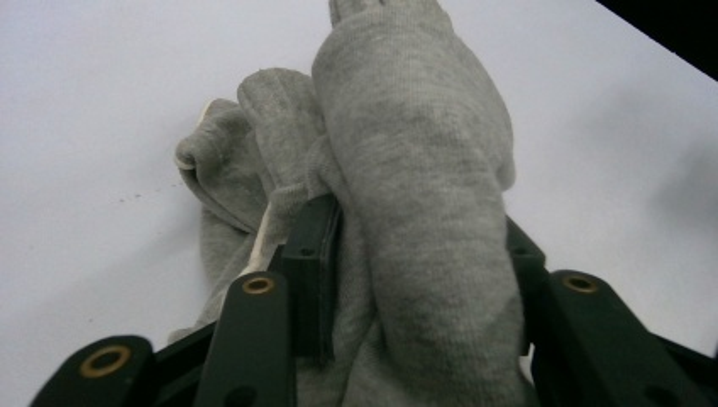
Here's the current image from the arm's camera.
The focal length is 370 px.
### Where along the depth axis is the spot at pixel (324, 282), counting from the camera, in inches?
Approximately 3.0 in.

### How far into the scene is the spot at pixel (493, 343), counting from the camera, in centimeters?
Close to 6.6 cm.

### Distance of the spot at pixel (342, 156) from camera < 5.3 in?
yes

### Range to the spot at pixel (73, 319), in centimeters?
It's roughly 13.0 cm from the lens.

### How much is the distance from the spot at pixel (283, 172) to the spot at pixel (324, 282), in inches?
roughly 1.6 in

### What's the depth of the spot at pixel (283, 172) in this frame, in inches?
About 4.2 in from the camera.

